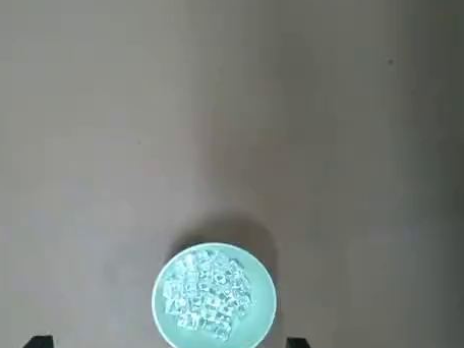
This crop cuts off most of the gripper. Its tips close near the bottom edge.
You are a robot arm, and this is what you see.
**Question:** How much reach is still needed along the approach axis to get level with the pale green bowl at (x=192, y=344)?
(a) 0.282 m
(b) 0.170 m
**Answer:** (a)

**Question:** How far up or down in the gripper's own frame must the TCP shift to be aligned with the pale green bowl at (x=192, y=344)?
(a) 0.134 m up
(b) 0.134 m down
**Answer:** (b)

